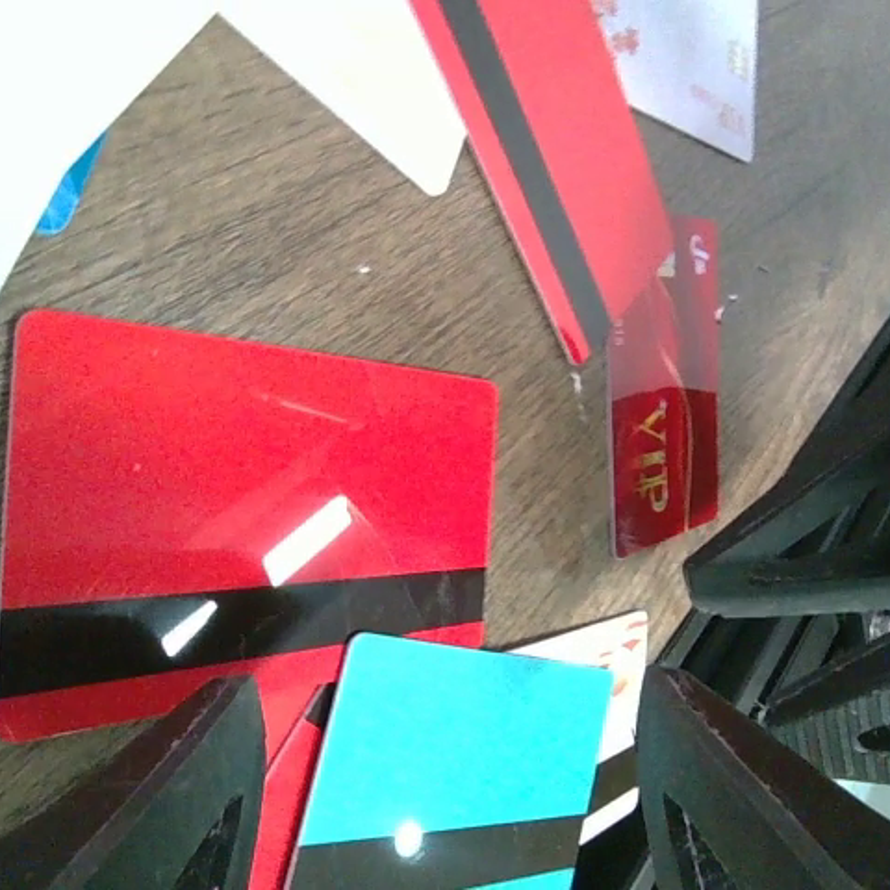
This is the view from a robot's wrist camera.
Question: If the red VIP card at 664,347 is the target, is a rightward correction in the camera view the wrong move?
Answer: no

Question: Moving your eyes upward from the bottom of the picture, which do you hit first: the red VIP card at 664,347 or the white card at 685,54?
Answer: the red VIP card

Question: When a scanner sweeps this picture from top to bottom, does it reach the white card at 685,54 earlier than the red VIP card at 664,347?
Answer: yes

